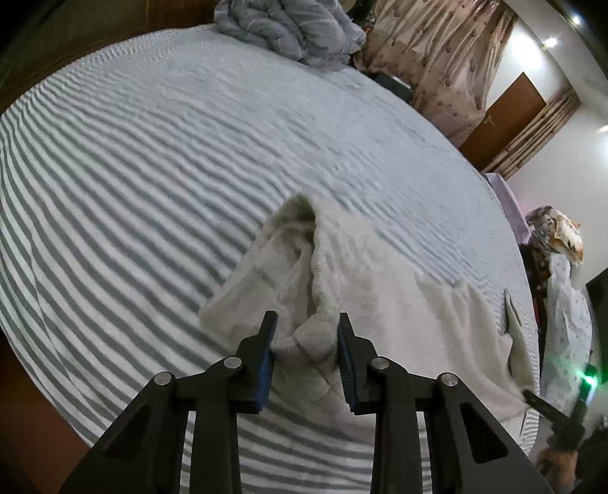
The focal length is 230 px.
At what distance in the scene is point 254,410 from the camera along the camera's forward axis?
0.063 meters

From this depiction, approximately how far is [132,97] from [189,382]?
0.405 m

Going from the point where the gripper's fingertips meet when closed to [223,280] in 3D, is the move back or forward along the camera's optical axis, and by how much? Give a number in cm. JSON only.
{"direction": "forward", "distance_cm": 5.6}

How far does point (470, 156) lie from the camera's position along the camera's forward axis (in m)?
2.680

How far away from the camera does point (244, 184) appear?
9.48 inches

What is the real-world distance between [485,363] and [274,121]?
51.8cm

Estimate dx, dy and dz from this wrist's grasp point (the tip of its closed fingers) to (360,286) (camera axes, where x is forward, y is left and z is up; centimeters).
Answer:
(8.2, -5.3, 0.6)

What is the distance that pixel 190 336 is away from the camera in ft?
0.505

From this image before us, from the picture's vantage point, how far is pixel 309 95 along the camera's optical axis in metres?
0.439

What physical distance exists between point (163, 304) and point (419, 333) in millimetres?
257

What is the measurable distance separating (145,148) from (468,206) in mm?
800

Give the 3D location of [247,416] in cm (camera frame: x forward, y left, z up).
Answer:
(14.3, 4.3, -12.2)

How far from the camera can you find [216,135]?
10.17 inches

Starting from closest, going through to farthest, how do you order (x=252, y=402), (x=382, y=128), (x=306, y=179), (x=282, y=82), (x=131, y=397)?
(x=252, y=402), (x=131, y=397), (x=306, y=179), (x=282, y=82), (x=382, y=128)

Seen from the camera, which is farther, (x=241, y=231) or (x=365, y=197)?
(x=365, y=197)

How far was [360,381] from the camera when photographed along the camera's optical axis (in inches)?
2.73

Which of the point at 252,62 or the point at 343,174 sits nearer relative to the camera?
the point at 343,174

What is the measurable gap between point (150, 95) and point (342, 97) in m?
0.496

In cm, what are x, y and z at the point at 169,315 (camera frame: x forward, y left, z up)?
(15.3, 10.3, -4.6)

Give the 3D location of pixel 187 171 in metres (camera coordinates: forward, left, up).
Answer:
(0.216, 0.125, 0.090)

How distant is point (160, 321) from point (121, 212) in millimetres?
110

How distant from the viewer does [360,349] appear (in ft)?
0.281

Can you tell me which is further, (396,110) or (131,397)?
(396,110)

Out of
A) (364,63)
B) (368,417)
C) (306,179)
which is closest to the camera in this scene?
(368,417)

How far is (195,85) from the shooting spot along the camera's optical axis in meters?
0.297

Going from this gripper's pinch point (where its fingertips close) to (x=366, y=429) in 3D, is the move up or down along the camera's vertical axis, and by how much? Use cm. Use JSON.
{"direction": "down", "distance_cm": 11.7}

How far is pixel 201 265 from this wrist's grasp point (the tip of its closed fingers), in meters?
0.104
